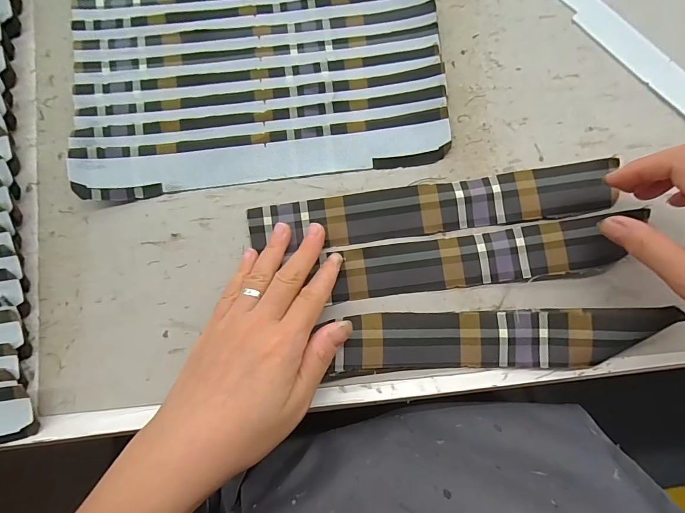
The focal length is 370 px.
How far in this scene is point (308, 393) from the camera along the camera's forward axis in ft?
0.698

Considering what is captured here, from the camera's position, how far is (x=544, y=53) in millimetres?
280

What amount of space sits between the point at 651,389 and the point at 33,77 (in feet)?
2.621

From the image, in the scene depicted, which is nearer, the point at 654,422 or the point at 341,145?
the point at 341,145

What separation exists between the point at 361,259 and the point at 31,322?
22.7 centimetres

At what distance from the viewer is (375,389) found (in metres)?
0.250

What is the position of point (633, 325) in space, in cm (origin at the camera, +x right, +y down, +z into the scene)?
(18.4, 4.4, 23.6)

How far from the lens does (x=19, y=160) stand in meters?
0.258

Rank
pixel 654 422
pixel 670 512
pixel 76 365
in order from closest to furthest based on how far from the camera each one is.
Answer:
pixel 670 512 → pixel 76 365 → pixel 654 422

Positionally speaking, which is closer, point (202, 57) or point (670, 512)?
point (670, 512)

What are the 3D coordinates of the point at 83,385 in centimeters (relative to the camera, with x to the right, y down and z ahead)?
(-17.4, 8.7, 25.0)

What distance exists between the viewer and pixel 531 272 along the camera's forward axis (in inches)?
10.03

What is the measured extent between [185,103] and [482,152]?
8.60 inches

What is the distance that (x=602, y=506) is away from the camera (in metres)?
0.177

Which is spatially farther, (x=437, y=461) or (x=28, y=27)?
(x=28, y=27)

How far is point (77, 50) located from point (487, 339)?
1.147 ft

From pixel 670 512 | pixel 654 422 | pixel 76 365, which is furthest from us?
pixel 654 422

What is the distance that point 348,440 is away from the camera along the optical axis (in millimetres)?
227

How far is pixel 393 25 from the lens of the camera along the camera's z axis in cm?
27.7

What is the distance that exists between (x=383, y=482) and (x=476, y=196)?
0.189 m

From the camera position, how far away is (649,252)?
0.216 m

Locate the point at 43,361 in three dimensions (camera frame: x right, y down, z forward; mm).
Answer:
(-201, 71, 250)

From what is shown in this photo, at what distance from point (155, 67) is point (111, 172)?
0.271ft
